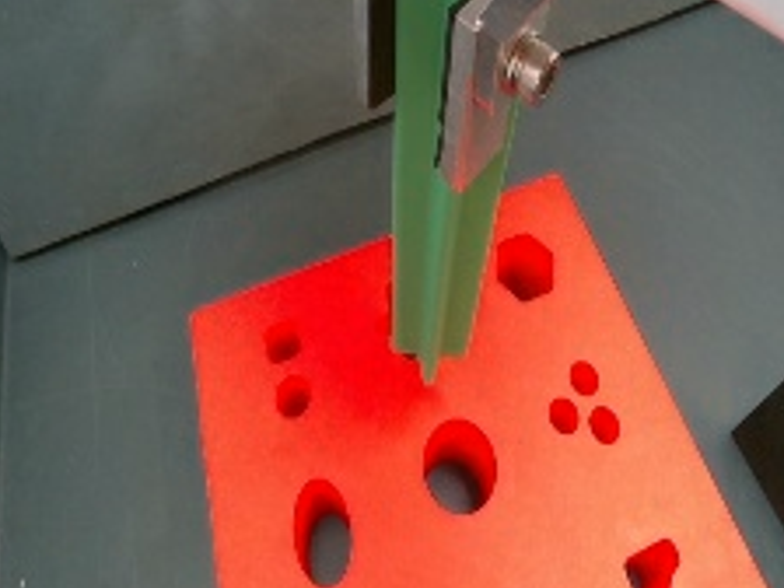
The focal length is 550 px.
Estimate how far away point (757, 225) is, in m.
0.39
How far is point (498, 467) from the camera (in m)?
0.27
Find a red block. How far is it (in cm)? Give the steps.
Location: (600, 537)
Edge pixels: (209, 471), (679, 421)
Span in the image = √((679 - 209)² + (471 - 421)²) = 473 px
Real span ≈ 23.4 cm
Distance = focal length × real span / span in the image = 550 × 23.4 / 473 = 27.2 cm
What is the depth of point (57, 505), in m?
0.31
